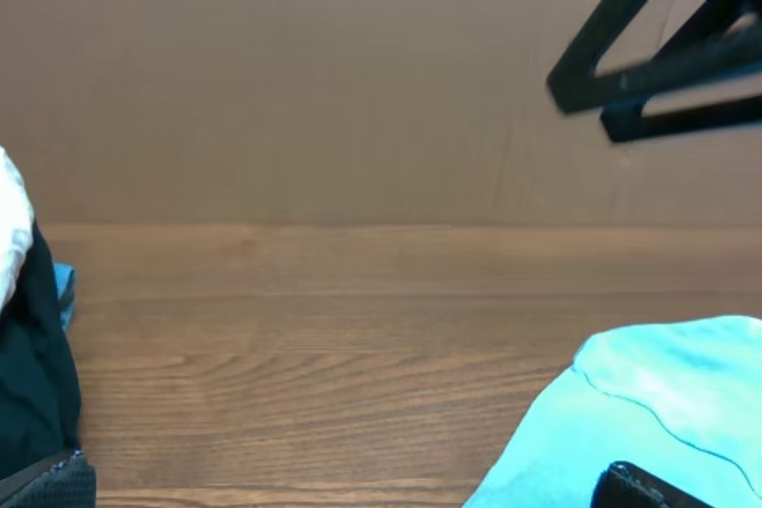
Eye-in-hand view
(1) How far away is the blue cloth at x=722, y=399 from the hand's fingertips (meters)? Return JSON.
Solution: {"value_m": 0.382}
